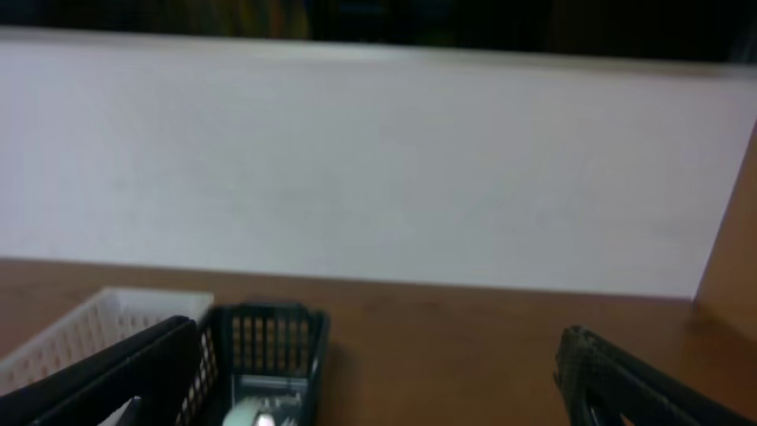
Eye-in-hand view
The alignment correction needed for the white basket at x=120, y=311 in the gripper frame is 27 centimetres left and 19 centimetres down.
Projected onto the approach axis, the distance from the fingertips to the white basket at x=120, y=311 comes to 24 centimetres.
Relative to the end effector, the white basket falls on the left.
